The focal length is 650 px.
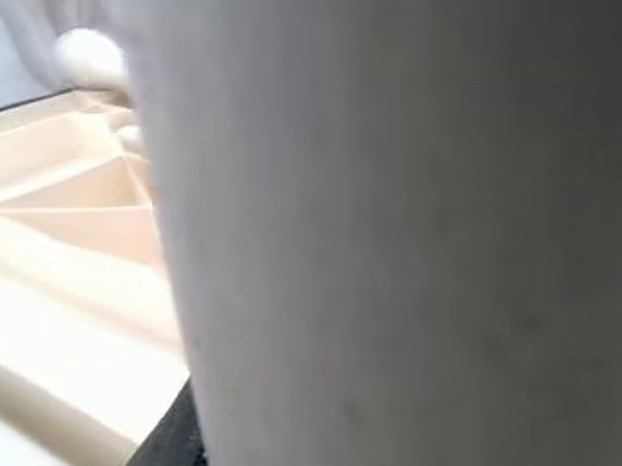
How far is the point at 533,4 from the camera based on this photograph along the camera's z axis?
0.039 meters

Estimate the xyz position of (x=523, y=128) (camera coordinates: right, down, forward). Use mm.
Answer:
(14, -7, 41)

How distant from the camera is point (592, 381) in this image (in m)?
0.047

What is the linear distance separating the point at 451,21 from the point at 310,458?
0.118 ft

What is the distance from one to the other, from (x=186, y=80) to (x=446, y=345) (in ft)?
0.090

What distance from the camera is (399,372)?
0.049 meters

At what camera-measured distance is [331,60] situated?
4.3 centimetres

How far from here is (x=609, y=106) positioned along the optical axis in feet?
0.132

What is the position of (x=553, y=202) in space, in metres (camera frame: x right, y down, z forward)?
(0.016, -0.002, 0.042)

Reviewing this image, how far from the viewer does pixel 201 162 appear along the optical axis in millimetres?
51

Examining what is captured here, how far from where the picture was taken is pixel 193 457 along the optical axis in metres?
0.065

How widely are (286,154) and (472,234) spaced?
0.014 meters

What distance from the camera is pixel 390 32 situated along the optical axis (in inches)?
1.64

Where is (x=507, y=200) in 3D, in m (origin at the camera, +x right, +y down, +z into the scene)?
(0.013, -0.002, 0.043)

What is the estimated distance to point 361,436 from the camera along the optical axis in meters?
0.051

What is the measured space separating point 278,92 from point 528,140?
17 millimetres
